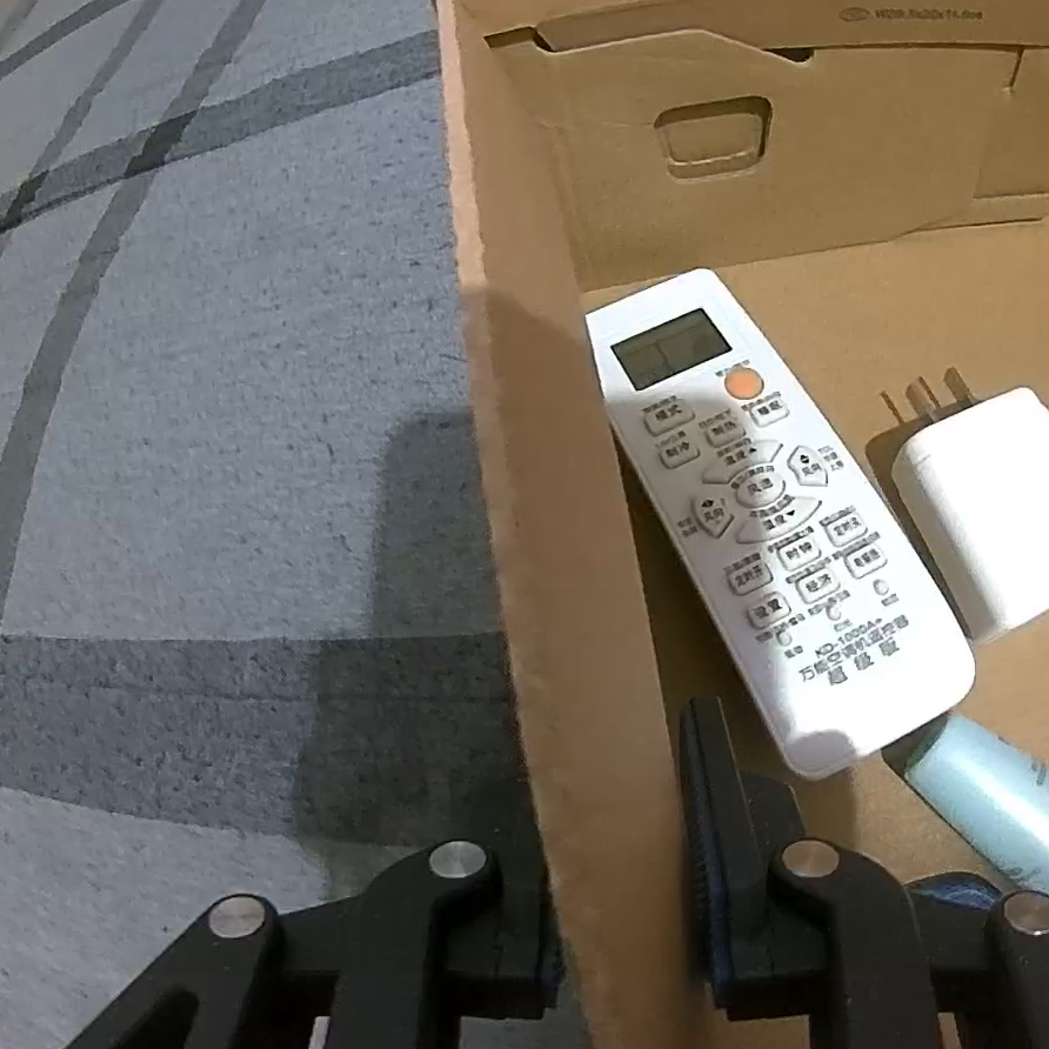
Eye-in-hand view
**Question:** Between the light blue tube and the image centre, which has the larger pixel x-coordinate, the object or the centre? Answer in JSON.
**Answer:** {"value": "the object"}

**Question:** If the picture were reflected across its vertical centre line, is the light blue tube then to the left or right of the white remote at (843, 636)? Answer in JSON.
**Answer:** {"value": "left"}

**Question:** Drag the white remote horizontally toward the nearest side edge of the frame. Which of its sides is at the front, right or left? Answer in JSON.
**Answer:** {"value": "right"}

